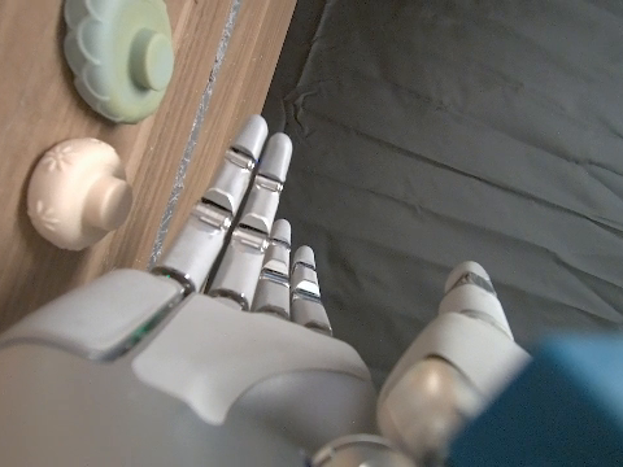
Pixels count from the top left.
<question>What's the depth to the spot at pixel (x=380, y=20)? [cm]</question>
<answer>56.9</answer>
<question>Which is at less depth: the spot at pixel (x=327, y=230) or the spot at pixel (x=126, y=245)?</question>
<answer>spot at pixel (x=126, y=245)</answer>
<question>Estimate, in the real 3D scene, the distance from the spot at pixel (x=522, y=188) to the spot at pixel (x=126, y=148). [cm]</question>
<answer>64.3</answer>
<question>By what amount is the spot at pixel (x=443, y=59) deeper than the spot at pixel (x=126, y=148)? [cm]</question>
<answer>39.3</answer>
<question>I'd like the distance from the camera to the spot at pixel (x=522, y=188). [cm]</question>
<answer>56.6</answer>
